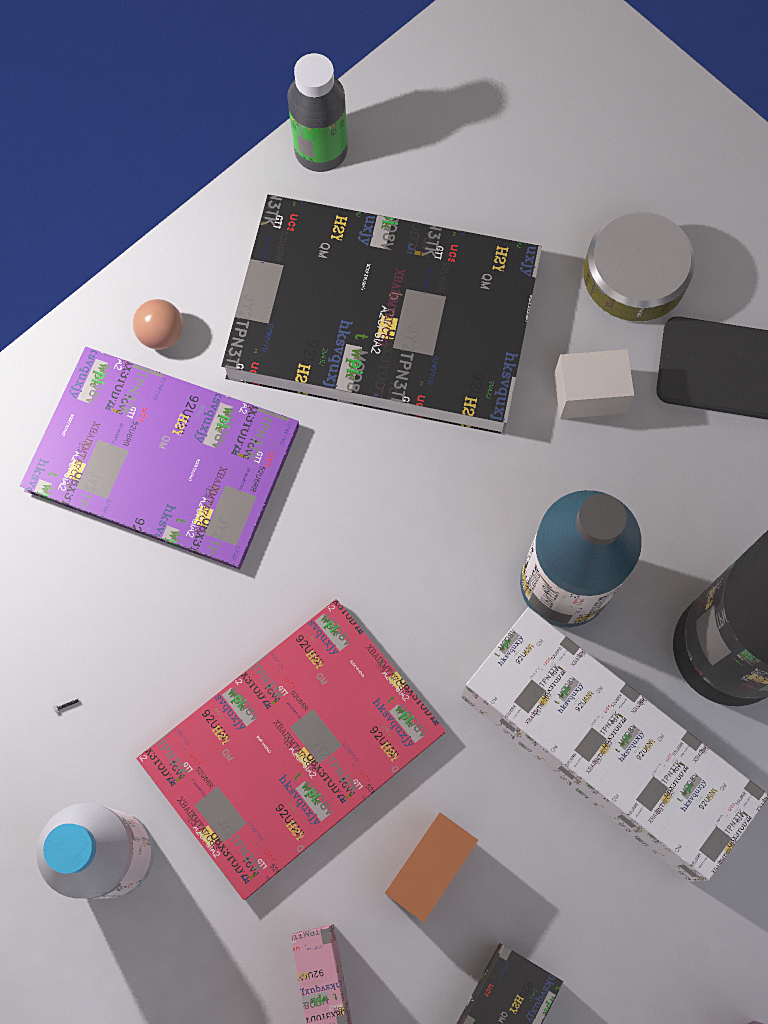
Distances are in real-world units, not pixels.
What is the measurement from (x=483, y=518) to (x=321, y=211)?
0.283 m

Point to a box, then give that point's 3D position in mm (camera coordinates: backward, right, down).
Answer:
(614, 747), at (-888, 158, 162)

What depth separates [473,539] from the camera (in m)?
0.995

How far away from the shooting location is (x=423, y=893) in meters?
0.880

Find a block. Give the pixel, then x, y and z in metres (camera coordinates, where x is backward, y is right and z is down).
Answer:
(431, 867), at (-0.884, 0.033, 0.243)

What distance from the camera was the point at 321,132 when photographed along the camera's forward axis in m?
1.030

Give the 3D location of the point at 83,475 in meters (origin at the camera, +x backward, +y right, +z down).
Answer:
(-0.997, -0.232, -0.028)

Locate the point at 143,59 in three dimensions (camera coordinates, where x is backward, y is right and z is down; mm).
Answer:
(-1947, -362, -682)

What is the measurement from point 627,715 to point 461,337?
0.321m

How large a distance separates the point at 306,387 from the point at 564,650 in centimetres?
29.2

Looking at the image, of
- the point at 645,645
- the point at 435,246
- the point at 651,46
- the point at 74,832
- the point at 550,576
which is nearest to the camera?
the point at 74,832

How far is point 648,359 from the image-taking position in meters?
1.037

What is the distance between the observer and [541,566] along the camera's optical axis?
87.6 centimetres

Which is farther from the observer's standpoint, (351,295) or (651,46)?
(651,46)

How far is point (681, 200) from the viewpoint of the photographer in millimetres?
1077

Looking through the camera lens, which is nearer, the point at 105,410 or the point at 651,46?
the point at 105,410

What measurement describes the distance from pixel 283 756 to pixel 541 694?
19.3 cm

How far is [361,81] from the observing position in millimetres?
1111

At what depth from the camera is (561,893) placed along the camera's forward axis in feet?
3.021
